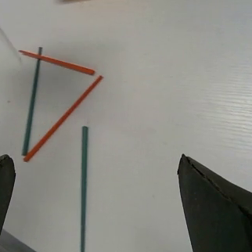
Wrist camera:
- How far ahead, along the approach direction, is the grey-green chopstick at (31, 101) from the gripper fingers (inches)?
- 11.1 inches forward.
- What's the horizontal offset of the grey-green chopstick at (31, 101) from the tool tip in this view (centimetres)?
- Estimate: 12.6 centimetres left.
